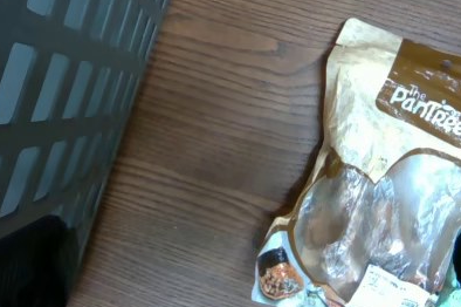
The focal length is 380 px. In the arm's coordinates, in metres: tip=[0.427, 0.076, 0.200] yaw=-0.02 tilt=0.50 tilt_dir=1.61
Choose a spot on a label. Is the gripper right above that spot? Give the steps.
Label: at (437, 89)
Spot straight below the gripper: (259, 159)
Gap right in the image ≈ 0.123 m
Gap up in the image ≈ 0.053 m
Image right, in the arm's axes = (cos(yaw), sin(yaw)) = (cos(-0.02), sin(-0.02)) = (1.000, -0.020)
Image up, in the arm's axes = (-sin(yaw), cos(yaw)) = (0.020, 1.000)
Move = gap right * image right + gap up * image up = 0.123 * (1.000, -0.020) + 0.053 * (0.020, 1.000) = (0.124, 0.051) m
Goal = tip + move = (0.427, 0.076) + (0.124, 0.051) = (0.551, 0.127) m
Length of the move = sqrt(0.124^2 + 0.051^2) = 0.134 m
Lined up (within 0.02 m)? 0.134 >= 0.02, so no
